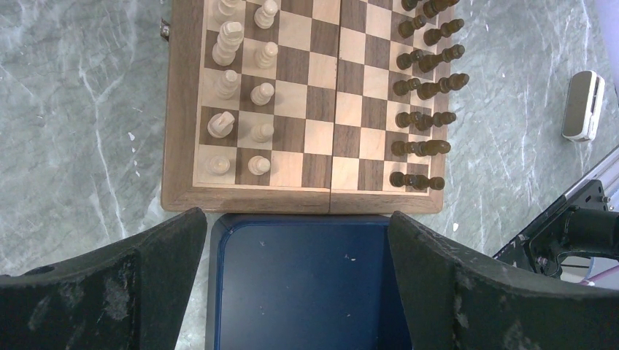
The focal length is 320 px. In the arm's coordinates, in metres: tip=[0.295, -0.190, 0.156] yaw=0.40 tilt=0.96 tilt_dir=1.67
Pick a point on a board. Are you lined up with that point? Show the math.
Board: at (333, 106)
Where the gripper would land if it went straight down: (243, 199)
Error right in the image ≈ 0.082 m
Error up in the image ≈ 0.087 m
Image right, in the arm's axes = (cos(yaw), sin(yaw)) = (cos(0.40), sin(0.40)) = (0.921, 0.389)
Image up, in the arm's axes = (-sin(yaw), cos(yaw)) = (-0.389, 0.921)
Move = error right × image right + error up × image up = 0.082 × (0.921, 0.389) + 0.087 × (-0.389, 0.921) = (0.042, 0.112) m
Target = tip + move = (0.295, -0.190) + (0.042, 0.112) = (0.337, -0.078) m
Distance to move = √(0.042² + 0.112²) = 0.120 m
Lined up (within 0.02 m)? 0.120 ≥ 0.02, so no
